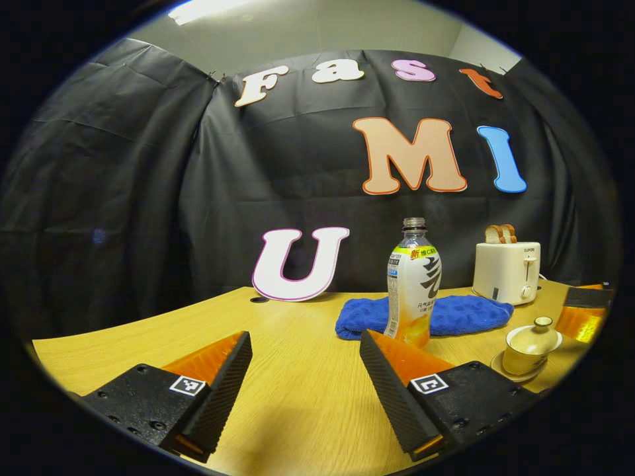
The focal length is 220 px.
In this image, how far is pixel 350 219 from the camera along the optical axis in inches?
25.38

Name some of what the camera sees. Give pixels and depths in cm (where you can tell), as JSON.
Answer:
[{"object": "bottle", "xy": [414, 283], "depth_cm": 19.8}, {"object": "teacup", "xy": [529, 352]}, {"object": "wooden table", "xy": [292, 396], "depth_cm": 15.9}]

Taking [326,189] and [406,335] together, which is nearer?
[406,335]

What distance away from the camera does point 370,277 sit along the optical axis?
639 millimetres

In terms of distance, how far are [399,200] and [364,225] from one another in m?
0.14

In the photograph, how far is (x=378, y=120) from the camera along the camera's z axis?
0.58 m

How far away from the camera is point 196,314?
422mm

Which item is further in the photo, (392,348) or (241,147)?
(241,147)

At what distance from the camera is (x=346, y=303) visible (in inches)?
18.64

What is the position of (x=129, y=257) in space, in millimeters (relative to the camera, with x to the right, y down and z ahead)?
(-594, 66, 474)

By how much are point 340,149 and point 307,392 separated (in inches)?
27.41

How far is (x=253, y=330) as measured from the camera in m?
0.35

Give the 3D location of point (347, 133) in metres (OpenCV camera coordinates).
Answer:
(0.103, -0.393, 0.618)

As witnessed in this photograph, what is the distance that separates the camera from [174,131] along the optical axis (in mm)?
607

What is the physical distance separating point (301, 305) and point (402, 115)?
749 millimetres

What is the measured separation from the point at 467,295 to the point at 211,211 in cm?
82.8

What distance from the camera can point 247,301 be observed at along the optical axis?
0.56 metres
